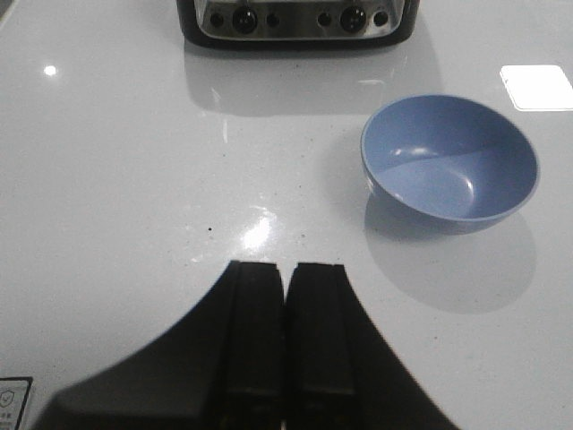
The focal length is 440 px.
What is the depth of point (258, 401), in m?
0.07
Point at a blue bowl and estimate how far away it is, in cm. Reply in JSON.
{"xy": [450, 166], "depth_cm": 40.0}
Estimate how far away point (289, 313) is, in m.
0.10
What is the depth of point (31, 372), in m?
0.30
